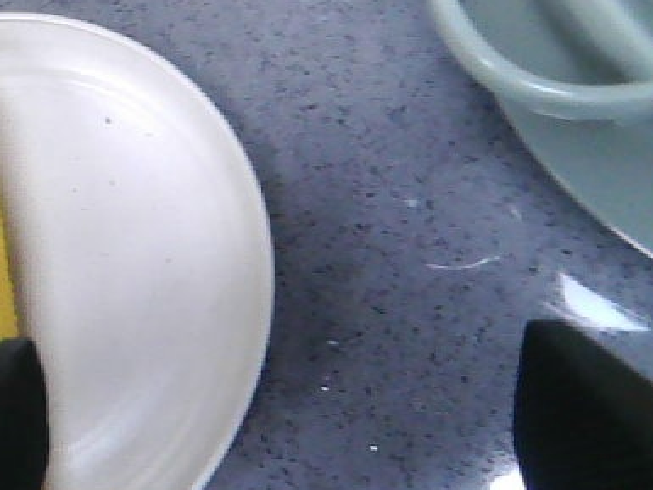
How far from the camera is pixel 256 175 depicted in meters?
0.31

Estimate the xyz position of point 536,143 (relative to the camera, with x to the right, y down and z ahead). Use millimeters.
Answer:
(65, -32, 265)

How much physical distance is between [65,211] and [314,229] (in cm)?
9.2

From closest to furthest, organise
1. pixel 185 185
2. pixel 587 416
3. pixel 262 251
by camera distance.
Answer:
pixel 587 416
pixel 262 251
pixel 185 185

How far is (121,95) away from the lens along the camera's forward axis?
0.31m

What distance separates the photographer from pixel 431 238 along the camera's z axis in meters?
0.30

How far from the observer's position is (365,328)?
0.30 meters

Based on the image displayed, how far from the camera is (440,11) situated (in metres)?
0.19

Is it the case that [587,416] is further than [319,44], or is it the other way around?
[319,44]

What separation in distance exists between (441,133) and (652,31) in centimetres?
13.2

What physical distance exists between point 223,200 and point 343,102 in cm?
6.3

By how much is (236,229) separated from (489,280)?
0.297 feet

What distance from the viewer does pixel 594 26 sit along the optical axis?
0.19m

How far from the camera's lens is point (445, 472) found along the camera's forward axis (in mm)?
290

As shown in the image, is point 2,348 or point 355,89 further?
point 355,89

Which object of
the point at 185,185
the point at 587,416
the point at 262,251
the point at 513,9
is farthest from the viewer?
the point at 185,185

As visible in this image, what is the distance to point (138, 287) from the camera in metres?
0.30

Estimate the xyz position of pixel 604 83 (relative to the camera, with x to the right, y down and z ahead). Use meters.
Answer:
(0.066, -0.038, 0.202)

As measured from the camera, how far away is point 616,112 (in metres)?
0.19

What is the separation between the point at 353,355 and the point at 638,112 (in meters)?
0.14

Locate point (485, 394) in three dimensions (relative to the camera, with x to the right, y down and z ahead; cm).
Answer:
(5.3, 5.0, 29.4)

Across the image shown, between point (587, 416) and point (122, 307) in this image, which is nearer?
point (587, 416)
